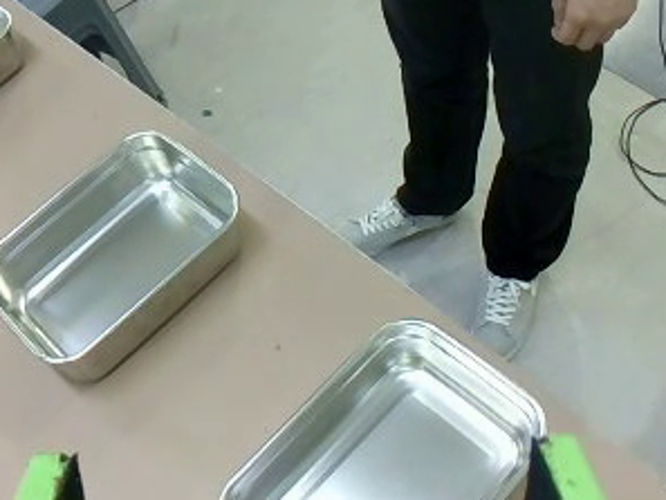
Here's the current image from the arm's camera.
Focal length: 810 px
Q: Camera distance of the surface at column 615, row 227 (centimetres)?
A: About 162.5 cm
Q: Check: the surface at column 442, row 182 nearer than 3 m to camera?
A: Yes
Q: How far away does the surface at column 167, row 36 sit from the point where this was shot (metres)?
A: About 2.087 m
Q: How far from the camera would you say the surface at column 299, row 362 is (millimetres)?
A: About 560 mm
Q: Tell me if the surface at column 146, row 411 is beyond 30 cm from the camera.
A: Yes
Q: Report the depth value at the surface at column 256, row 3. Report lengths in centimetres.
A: About 212.4 cm
